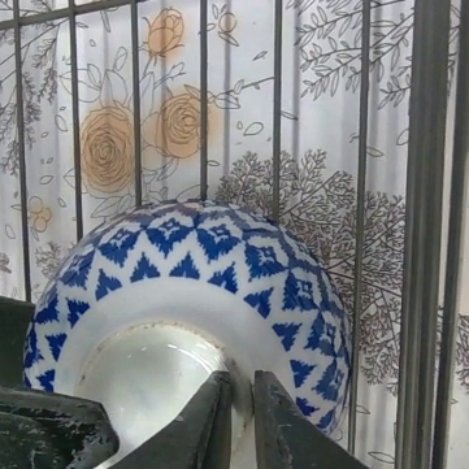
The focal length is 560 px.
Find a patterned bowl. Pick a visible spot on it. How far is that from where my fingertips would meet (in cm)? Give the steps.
Where the fingertips would meet: pixel (242, 385), depth ~ 14.9 cm
Patterned bowl: pixel (189, 292), depth ~ 15.4 cm
Ahead = object depth - fingertip depth = 15.4 - 14.9 = 0.5 cm
Right of the fingertips ~ -1.5 cm
Down from the fingertips ~ -2.4 cm
Distance = sqrt(ahead**2 + right**2 + down**2) = sqrt(0.5**2 + (-1.5)**2 + (-2.4)**2) = 2.9 cm
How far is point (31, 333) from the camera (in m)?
0.17
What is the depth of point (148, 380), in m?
0.16
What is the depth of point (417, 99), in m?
0.19
